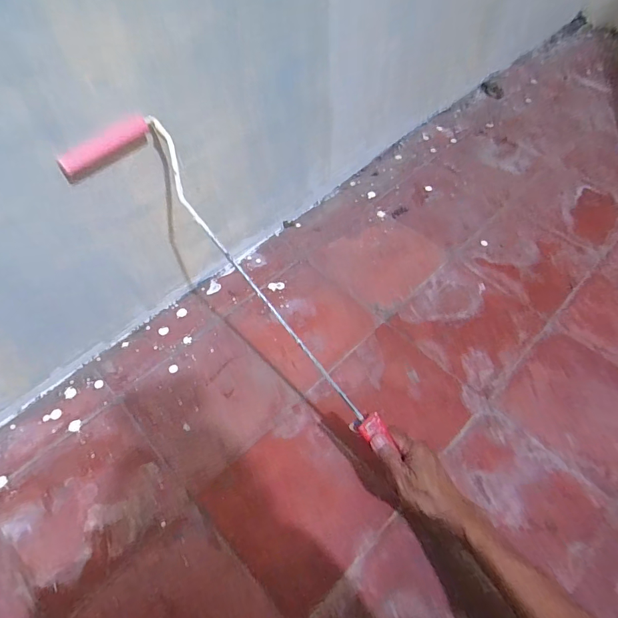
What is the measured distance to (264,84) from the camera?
2.014 ft

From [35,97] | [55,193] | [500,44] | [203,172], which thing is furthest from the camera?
[500,44]

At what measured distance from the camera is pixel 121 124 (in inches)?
19.01

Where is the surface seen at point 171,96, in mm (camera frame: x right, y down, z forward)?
(-172, -267, 514)

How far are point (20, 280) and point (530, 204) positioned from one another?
95.5 centimetres

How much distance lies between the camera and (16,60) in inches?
15.00

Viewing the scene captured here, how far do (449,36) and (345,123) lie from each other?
0.357 m

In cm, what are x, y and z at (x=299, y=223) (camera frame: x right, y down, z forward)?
(-1.9, -17.8, 85.5)

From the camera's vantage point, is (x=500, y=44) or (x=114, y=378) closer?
(x=114, y=378)

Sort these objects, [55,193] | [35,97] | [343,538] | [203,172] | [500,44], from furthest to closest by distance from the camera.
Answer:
[500,44], [203,172], [343,538], [55,193], [35,97]

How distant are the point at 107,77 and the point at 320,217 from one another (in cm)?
49.4

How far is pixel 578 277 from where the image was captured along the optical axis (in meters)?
0.767

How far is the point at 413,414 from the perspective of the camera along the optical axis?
62.2 cm

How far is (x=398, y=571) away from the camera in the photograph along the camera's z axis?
510 mm

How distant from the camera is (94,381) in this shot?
2.167ft

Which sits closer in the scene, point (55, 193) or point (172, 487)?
point (55, 193)

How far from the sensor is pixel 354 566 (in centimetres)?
51.7

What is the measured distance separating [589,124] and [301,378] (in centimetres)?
109.0

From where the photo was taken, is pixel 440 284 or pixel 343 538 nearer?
pixel 343 538

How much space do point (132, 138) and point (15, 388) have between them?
0.405m

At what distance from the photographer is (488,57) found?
45.02 inches

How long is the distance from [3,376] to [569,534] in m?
0.795

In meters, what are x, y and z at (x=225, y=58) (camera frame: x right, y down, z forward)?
(-0.110, -0.332, 0.543)
